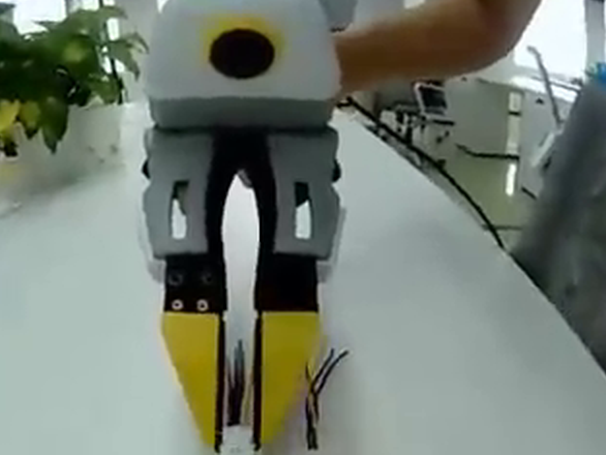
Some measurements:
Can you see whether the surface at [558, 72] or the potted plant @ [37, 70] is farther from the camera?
The surface at [558, 72].
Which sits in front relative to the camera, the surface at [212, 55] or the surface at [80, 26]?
The surface at [212, 55].
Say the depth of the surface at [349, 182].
498 mm.
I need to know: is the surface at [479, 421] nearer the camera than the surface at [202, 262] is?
No.
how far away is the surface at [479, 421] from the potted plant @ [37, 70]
664 mm.
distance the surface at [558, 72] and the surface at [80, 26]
4367 mm.
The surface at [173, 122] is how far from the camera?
162 mm.
